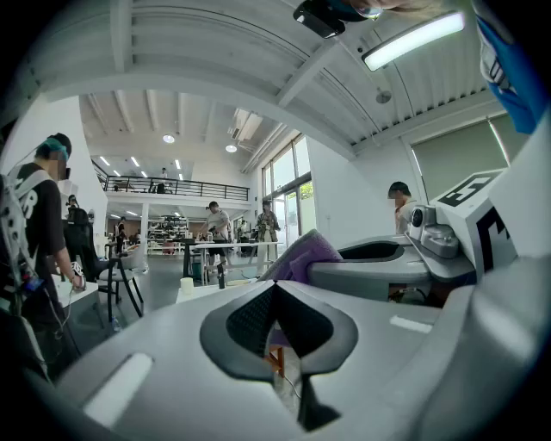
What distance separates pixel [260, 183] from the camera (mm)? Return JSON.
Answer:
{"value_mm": 6637}
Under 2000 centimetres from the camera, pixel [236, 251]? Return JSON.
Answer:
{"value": true}
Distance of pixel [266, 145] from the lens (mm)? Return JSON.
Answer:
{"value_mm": 5562}
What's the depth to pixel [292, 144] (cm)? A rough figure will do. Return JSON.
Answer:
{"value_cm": 489}
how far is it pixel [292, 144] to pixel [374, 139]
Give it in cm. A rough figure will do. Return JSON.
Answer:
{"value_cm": 349}
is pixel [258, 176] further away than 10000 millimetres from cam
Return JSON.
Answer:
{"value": false}
